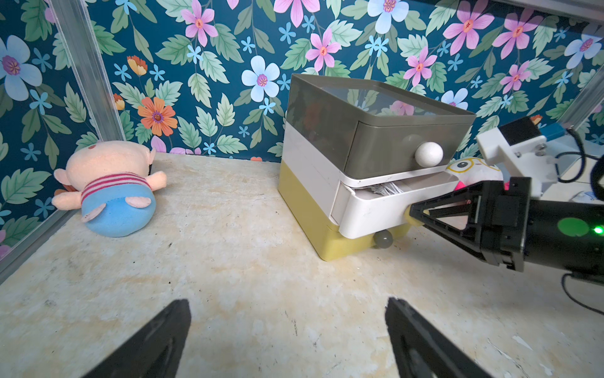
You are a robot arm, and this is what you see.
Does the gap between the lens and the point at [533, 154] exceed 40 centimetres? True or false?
False
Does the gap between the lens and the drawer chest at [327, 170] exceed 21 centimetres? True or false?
True
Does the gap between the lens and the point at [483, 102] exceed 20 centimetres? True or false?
True
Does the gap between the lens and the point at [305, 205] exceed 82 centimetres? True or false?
False
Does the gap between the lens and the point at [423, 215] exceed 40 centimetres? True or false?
False
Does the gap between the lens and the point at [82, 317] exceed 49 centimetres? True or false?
False
